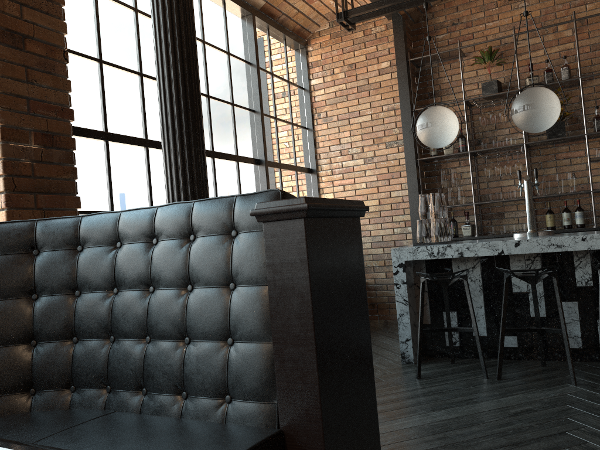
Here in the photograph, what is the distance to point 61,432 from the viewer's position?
1589 mm

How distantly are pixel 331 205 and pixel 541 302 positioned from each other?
2827mm

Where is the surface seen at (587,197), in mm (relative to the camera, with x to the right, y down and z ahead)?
(3045, -294, 5495)

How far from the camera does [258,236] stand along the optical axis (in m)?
1.66

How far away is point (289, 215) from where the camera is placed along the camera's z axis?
1461mm

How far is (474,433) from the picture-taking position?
258 centimetres

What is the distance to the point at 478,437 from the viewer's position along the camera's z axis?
252cm

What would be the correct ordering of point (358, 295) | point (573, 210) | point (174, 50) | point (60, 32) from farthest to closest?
1. point (573, 210)
2. point (60, 32)
3. point (174, 50)
4. point (358, 295)

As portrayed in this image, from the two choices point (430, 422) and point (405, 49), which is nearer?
point (430, 422)

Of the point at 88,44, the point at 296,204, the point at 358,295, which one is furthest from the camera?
the point at 88,44

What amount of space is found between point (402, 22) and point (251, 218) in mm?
5050

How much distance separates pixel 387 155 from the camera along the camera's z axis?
610 cm

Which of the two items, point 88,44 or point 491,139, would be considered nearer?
point 88,44

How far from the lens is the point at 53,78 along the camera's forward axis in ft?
10.1

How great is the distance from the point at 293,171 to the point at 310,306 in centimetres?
474

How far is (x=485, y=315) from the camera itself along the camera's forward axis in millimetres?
3965

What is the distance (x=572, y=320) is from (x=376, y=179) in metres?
2.94

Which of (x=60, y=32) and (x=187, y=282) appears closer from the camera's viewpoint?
(x=187, y=282)

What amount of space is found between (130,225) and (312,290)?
837 millimetres

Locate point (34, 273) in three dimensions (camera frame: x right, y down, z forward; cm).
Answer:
(-102, 19, 200)

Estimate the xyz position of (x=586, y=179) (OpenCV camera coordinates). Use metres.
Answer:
(3.02, -0.49, 5.49)

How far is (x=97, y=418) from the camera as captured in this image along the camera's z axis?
1728 millimetres

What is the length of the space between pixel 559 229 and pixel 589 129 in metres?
1.09
